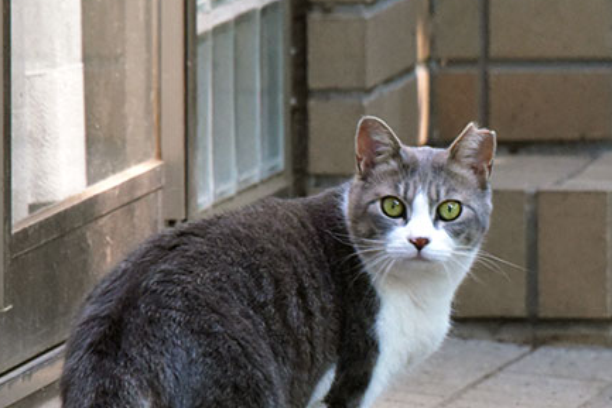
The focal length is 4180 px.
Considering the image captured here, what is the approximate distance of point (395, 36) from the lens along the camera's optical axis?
14.7 meters

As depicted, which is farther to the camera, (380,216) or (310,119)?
(310,119)

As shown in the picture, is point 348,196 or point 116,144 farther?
point 116,144

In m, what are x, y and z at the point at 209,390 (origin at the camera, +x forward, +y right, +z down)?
(8.66, -0.20, 0.39)

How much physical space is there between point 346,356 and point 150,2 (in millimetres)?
2973

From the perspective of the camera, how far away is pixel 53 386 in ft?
35.5

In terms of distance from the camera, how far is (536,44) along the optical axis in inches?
606

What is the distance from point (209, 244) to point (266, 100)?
5.06m

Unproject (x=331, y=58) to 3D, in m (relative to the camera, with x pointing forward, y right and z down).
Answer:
(14.23, 0.09, -0.50)

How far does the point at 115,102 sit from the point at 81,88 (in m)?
0.38

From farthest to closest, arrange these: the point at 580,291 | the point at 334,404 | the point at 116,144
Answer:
the point at 580,291 > the point at 116,144 > the point at 334,404

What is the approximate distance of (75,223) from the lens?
10.9 metres

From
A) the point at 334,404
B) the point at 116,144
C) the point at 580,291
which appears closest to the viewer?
the point at 334,404

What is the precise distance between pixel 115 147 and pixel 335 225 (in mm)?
2223

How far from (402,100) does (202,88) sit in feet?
6.76

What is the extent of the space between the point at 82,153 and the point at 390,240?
2218 millimetres

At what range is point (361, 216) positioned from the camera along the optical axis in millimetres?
9328

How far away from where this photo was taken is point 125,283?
8908 mm

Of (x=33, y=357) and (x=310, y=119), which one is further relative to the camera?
(x=310, y=119)

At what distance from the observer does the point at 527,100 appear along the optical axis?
50.8 ft

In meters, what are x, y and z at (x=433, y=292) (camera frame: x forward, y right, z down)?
(9.36, 0.28, 0.20)

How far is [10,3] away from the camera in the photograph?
10019mm

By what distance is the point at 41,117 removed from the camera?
428 inches
